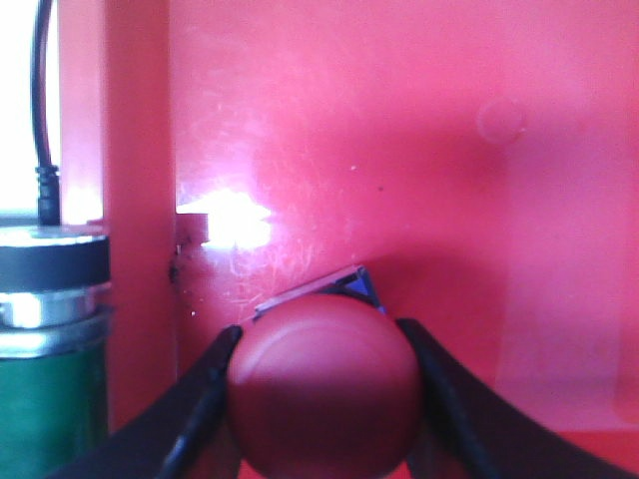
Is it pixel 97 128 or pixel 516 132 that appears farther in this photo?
pixel 516 132

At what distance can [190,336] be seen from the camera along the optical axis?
175 millimetres

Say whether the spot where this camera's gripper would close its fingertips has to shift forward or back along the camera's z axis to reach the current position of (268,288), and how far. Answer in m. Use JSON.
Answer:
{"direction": "forward", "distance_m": 0.058}

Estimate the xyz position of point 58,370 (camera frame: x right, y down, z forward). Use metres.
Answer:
(-0.056, 0.031, 0.107)

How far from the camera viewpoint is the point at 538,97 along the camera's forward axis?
0.173 meters

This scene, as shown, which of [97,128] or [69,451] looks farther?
[97,128]

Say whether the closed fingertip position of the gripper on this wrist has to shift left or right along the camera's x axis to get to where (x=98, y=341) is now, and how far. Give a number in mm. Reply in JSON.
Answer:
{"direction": "left", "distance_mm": 54}

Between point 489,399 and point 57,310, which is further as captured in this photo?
point 57,310

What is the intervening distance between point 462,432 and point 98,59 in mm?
134

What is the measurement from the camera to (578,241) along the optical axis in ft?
0.577

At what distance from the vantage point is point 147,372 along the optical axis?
0.489ft

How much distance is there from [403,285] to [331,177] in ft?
0.152

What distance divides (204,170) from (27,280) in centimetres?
7.8

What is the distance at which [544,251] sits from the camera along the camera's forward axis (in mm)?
176

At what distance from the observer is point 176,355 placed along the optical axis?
6.82 inches

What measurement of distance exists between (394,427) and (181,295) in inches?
4.17

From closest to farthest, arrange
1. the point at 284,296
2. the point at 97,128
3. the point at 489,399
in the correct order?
the point at 489,399 → the point at 97,128 → the point at 284,296

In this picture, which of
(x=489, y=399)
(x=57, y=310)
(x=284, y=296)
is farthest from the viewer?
(x=284, y=296)

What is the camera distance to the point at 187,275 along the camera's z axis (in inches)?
6.83

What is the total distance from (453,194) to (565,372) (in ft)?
0.250

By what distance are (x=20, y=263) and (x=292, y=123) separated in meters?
0.098

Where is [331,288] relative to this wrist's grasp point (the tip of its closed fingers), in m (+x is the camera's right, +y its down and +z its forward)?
(0.002, -0.013, 0.040)

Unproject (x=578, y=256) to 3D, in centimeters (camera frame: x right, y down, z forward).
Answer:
(9.3, 1.0, 17.6)

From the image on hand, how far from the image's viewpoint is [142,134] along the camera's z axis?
15.7 cm

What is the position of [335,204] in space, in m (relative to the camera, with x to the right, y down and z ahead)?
(0.007, -0.008, 0.173)

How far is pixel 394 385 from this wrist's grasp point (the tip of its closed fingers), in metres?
0.030

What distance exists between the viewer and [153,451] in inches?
2.65
